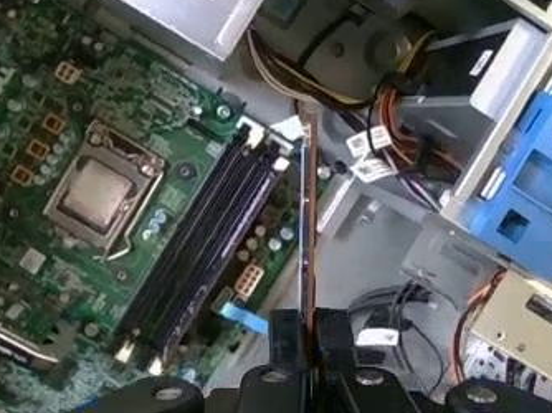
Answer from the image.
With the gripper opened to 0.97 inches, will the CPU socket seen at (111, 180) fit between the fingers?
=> No
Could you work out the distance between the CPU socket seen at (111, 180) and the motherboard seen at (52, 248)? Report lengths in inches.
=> 2.2 inches
